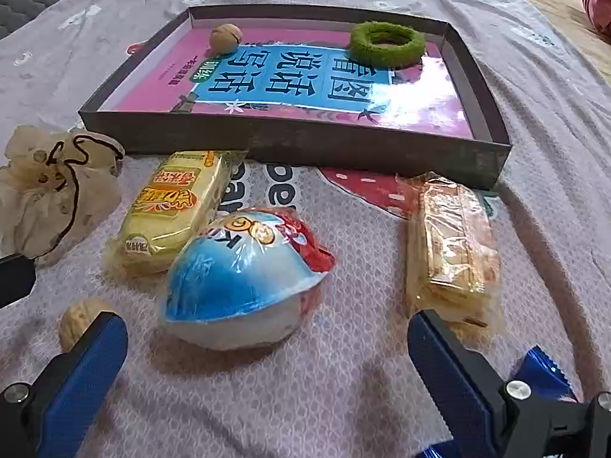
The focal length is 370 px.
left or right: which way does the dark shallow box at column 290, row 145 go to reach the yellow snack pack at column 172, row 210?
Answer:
Left.
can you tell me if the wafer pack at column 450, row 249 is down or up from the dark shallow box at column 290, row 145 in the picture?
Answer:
Down.
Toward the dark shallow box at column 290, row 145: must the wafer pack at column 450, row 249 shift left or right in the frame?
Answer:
Left.
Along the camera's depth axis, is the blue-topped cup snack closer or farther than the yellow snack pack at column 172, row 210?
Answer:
Closer.
